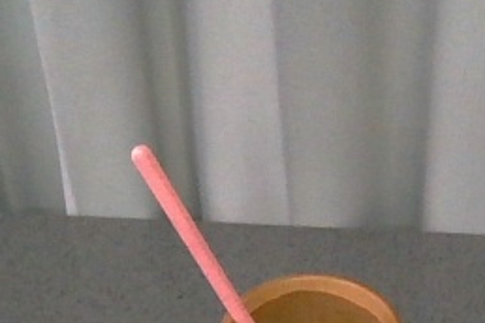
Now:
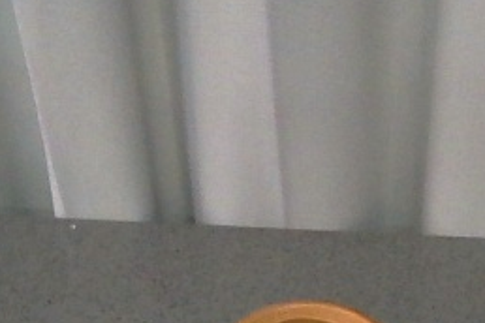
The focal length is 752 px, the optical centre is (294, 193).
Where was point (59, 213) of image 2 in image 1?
[71, 210]
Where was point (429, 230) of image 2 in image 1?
[428, 226]
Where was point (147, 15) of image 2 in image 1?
[158, 19]
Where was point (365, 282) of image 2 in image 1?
[367, 275]
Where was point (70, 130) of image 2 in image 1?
[83, 129]
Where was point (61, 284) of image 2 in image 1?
[73, 276]
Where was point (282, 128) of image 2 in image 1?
[287, 126]
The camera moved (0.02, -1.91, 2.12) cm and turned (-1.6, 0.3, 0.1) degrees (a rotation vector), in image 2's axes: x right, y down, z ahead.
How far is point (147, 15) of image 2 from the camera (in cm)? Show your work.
In image 1: (158, 19)
Lens distortion: small
Corrected for the turn = (158, 19) rotated by (1.6, -0.3, -0.1) degrees = (153, -3)
Parallax in y = -3 - 15 = -18 px
Pixels from centre = -3 - 193 = -196 px
Depth = (focal length * move down - pixels from centre * move ahead) / parallax = (752 * (-1.91) - (-196) * 2.12) / (-18) = (-1436.32 - (-415.52)) / (-18) = -1020.8 / (-18) = 56.7 cm
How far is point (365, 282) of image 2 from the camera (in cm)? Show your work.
In image 1: (367, 275)
Lens distortion: small
Corrected for the turn = (367, 275) rotated by (1.6, -0.3, -0.1) degrees = (363, 254)
Parallax in y = 254 - 282 = -28 px
Pixels from centre = 254 - 193 = 61 px
Depth = (focal length * move down - pixels from centre * move ahead) / parallax = (752 * (-1.91) - 61 * 2.12) / (-28) = (-1436.32 - 129.32) / (-28) = -1565.64 / (-28) = 55.9 cm
